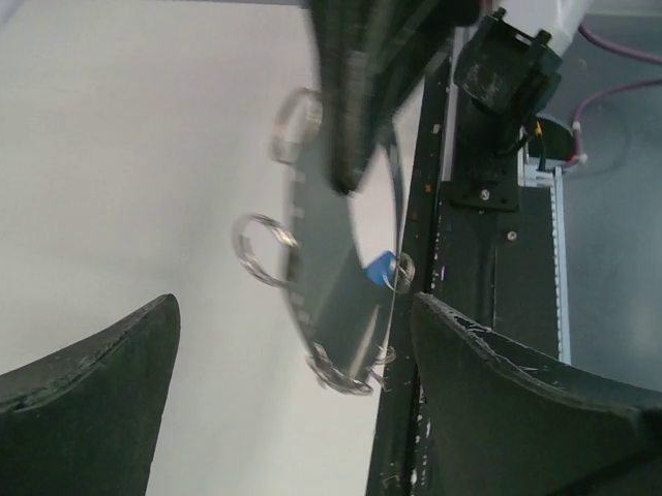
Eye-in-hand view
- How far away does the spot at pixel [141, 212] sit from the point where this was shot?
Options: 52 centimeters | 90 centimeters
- 52 centimeters
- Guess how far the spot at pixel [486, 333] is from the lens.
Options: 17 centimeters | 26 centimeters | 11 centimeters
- 11 centimeters
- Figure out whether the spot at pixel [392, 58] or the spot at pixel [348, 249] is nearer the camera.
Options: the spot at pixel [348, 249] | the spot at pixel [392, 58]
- the spot at pixel [392, 58]
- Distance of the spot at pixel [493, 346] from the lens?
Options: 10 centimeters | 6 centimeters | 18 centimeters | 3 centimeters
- 10 centimeters
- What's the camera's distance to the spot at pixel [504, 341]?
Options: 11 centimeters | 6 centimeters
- 11 centimeters
